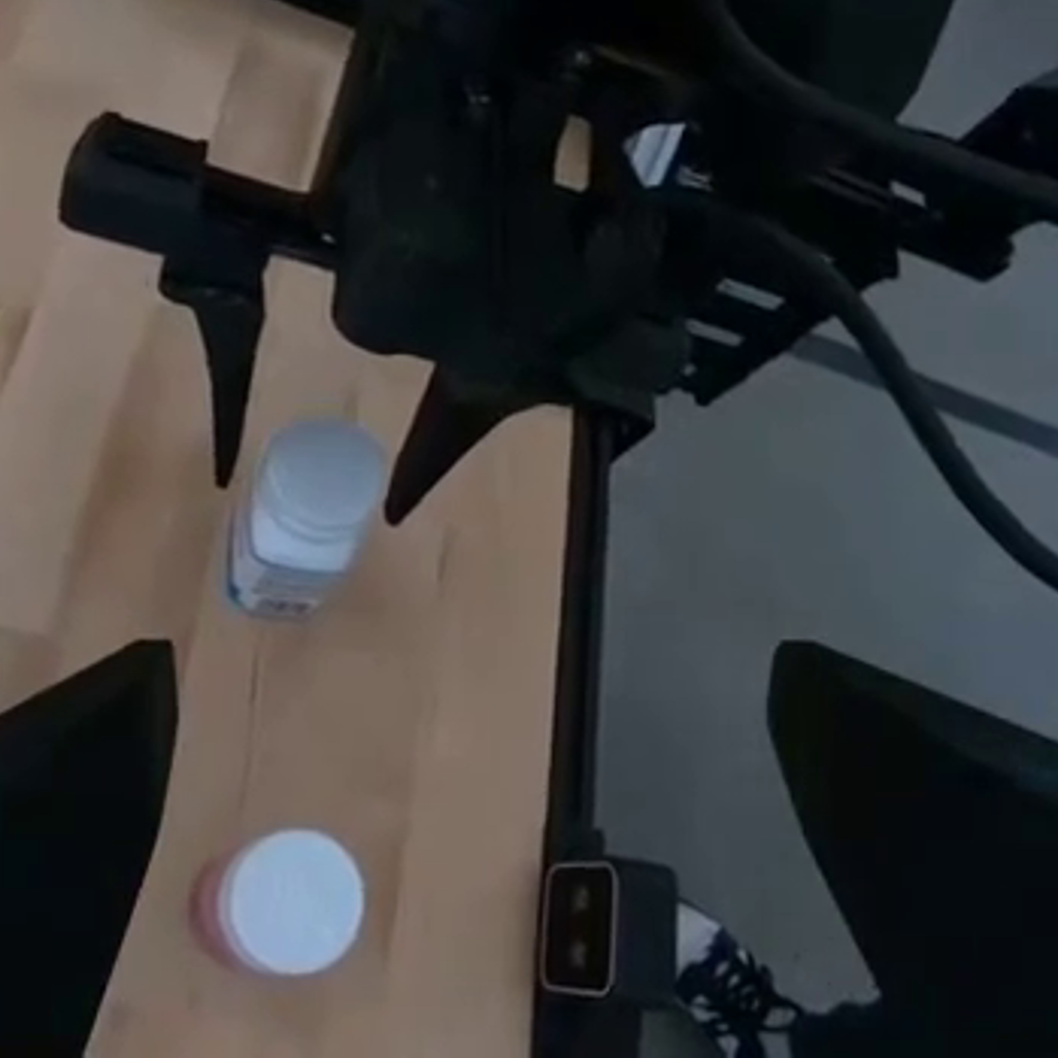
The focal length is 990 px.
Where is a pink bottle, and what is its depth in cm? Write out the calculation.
Position in the image: (277, 898)
Edge pixels: (277, 832), (277, 974)
Size in pixels = 974 − 832 = 142 px
True size ≈ 3.7 cm
Distance from the camera = focal length × true size / size in pixels = 990 × 3.7 / 142 = 25.8 cm
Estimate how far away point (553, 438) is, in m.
0.466
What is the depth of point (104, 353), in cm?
40.2
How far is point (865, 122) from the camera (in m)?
0.195
